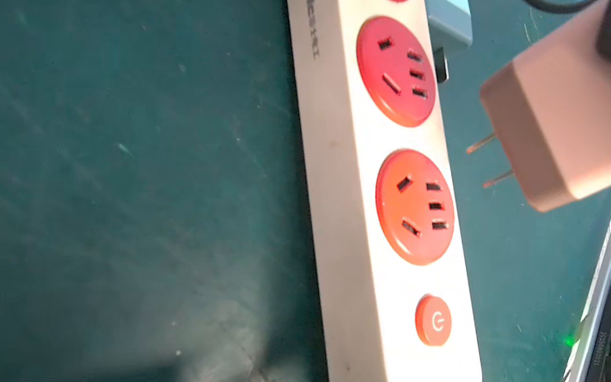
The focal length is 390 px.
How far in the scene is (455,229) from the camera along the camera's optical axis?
13.1 cm

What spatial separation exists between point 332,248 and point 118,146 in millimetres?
64

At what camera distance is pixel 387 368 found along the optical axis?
0.109m

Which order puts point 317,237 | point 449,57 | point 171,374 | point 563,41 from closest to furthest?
point 563,41 < point 171,374 < point 317,237 < point 449,57

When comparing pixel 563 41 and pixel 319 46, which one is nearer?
pixel 563 41

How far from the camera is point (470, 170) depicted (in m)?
0.198

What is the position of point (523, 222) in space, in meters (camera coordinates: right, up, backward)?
(0.138, -0.019, -0.223)

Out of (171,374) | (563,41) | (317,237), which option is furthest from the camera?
(317,237)

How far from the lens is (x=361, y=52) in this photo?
0.126 meters

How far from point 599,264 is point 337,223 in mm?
296

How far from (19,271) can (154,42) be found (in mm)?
63

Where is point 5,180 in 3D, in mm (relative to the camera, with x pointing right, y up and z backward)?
(-63, 2, -102)

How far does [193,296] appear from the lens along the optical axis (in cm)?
11.8

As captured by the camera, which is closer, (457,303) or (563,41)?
(563,41)

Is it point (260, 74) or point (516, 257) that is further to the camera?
point (516, 257)

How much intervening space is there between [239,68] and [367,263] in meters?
0.072

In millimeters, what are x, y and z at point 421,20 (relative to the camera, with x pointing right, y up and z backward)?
(45, 61, -144)

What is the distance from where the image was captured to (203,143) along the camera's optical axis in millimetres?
126

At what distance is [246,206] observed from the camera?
0.426 ft

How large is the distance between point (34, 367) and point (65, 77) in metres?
0.063

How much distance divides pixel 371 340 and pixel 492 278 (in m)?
0.117

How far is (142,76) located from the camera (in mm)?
120

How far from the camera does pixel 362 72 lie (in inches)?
4.94
